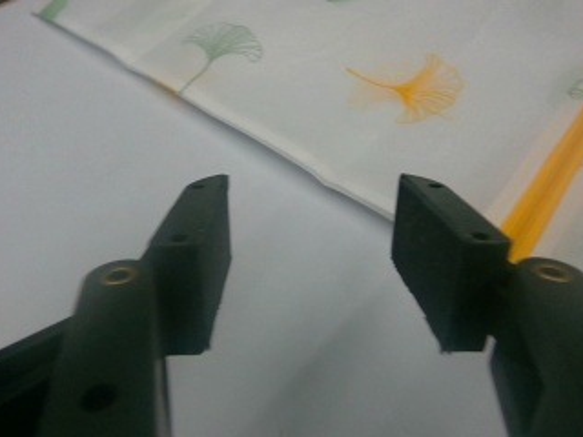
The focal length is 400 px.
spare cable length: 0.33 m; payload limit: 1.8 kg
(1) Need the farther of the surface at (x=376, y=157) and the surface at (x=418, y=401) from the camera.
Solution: surface at (x=376, y=157)
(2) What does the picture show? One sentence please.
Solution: A dark two-jaw gripper is open over a plain pale surface, with a white leaf-patterned sheet of material lying beyond it.
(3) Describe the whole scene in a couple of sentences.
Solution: Two dark gripper jaws come in from the lower left and lower right, with nothing held between them. Below them is a smooth, pale grey-white surface. Across the top lies a white sheet of cloth or similar material with green and orange leaf prints, and an orange band at the right.
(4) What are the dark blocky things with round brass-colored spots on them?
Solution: They're the jaws of the gripper.
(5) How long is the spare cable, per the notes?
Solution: The spare cable is 0.33 m long.
